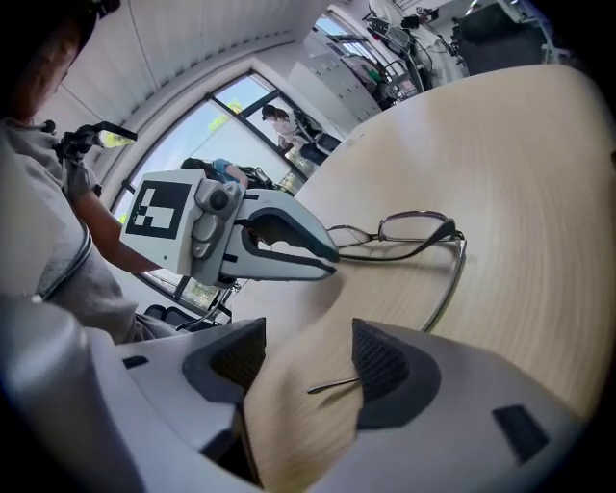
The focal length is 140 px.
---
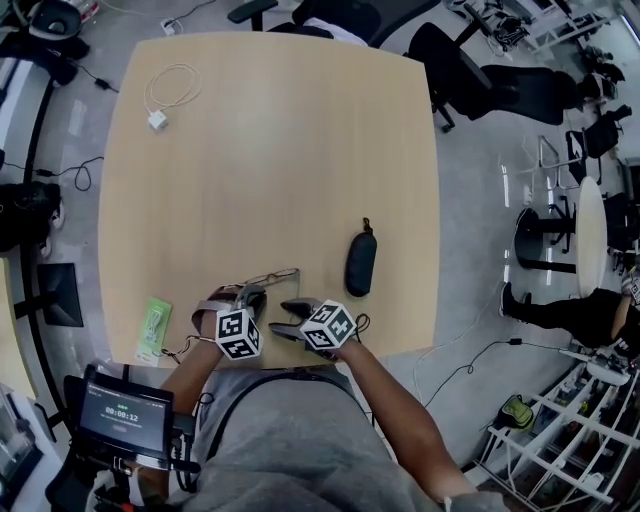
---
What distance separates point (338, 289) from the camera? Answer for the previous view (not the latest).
15 cm.
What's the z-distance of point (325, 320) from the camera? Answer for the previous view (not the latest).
14 cm.
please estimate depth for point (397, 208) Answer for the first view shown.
15 cm.
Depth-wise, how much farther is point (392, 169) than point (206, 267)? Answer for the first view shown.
8 cm.
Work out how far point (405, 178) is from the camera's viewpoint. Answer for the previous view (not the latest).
17 cm.
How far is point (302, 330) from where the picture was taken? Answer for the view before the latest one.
16 cm.
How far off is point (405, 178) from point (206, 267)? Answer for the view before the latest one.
26 cm.
